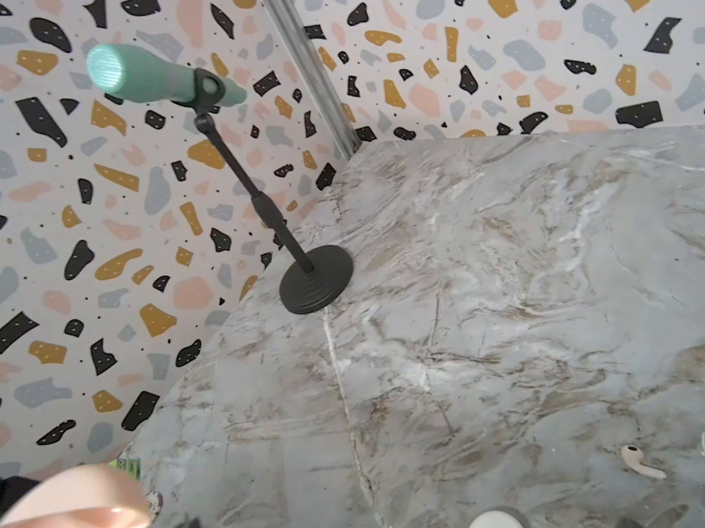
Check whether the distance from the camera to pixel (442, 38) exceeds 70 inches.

no

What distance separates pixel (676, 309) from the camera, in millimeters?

Pixel (676, 309) sits about 387 millimeters away.

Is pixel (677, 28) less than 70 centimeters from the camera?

yes

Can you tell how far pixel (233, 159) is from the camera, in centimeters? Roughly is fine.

It's about 55 centimeters away.

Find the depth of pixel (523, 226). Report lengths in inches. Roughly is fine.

The depth is 22 inches.

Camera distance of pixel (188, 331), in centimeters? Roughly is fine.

Approximately 75 centimeters.

